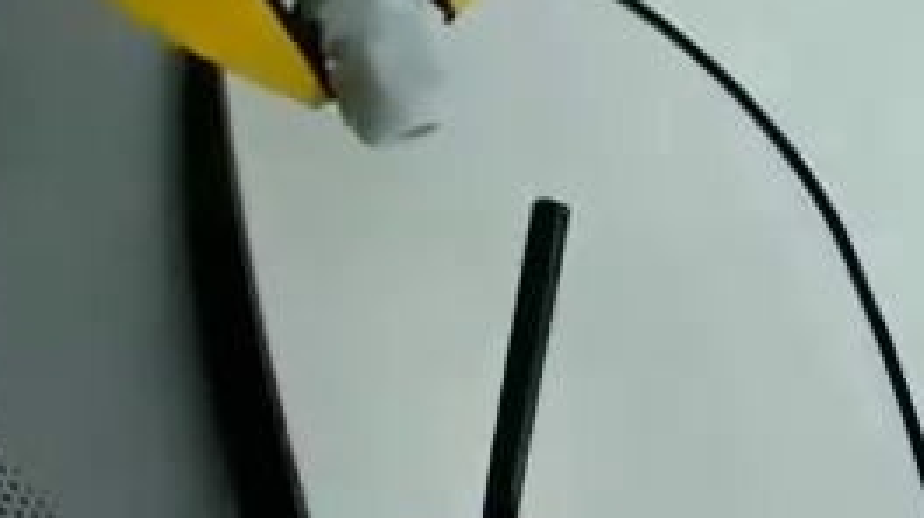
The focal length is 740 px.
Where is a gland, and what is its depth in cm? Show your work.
Location: (379, 50)
Edges: (326, 68), (442, 18)
Apparent span = sqrt((442 - 326)^2 + (68 - 18)^2) = 126 px
True span: about 2.0 cm
Distance = focal length * true span / apparent span = 740 * 2.0 / 126 = 11.7 cm
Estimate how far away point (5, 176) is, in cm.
23.0
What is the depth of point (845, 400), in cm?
32.8
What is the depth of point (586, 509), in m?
0.255
